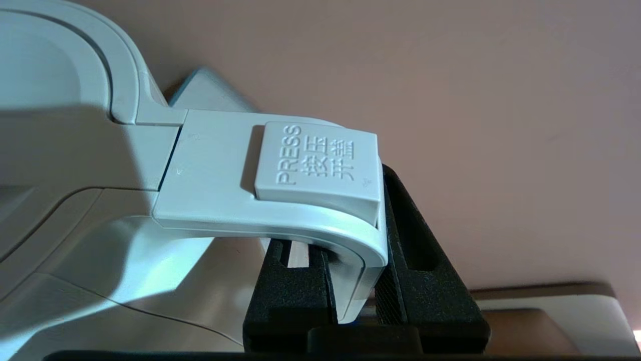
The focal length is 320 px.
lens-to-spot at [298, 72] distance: 31.3 cm
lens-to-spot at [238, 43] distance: 30.1 cm
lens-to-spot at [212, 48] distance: 30.9 cm
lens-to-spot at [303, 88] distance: 32.7 cm
